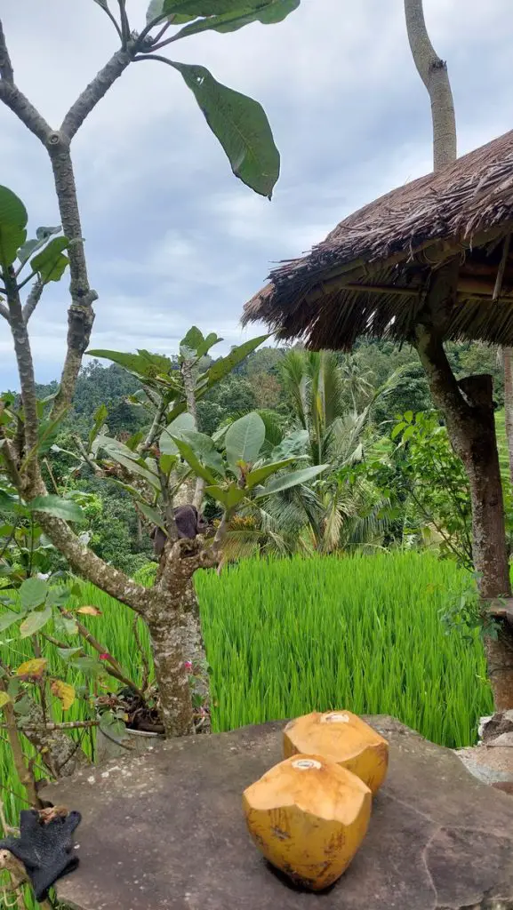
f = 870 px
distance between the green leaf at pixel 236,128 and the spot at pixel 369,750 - 96 cm
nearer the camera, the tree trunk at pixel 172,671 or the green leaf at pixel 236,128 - The green leaf
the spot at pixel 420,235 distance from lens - 208 cm
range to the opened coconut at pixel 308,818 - 119 cm
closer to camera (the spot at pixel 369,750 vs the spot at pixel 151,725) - The spot at pixel 369,750
